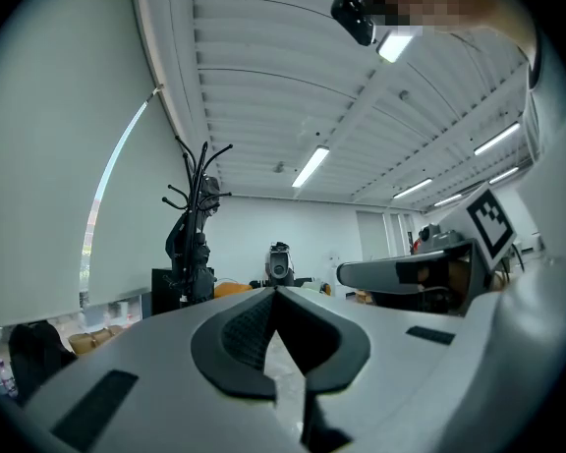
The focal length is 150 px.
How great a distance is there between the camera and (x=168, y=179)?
52.57 inches

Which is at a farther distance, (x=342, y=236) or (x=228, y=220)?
(x=342, y=236)

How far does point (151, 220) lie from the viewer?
110.9 cm

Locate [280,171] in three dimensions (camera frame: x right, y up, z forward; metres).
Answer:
(-0.035, 0.887, 2.289)

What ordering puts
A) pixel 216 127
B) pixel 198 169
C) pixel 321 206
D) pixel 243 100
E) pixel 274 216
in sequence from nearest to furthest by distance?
pixel 198 169 → pixel 243 100 → pixel 216 127 → pixel 274 216 → pixel 321 206

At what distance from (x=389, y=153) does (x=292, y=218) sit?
2.535 meters

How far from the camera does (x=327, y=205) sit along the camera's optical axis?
13.268 ft

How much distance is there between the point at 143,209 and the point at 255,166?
80.32 inches

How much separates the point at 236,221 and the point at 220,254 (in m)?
0.814

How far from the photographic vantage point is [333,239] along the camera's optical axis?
3.834m

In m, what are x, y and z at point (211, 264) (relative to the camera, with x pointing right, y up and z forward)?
(-1.518, -0.837, 2.939)

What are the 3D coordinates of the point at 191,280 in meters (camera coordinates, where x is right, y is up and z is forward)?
(-0.326, -0.198, 0.462)

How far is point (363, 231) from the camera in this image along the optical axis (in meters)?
4.212

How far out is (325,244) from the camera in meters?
3.741

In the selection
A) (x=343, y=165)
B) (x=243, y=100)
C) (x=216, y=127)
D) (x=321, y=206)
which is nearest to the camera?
(x=243, y=100)

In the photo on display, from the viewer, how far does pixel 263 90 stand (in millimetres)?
1227

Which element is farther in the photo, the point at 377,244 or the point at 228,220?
the point at 377,244

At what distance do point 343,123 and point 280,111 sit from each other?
2.768 feet

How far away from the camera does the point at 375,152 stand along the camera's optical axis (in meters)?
2.282

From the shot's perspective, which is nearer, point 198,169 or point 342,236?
point 198,169

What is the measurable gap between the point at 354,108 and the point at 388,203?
4100 millimetres

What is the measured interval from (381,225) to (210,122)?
5.334 m

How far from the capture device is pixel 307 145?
7.080ft
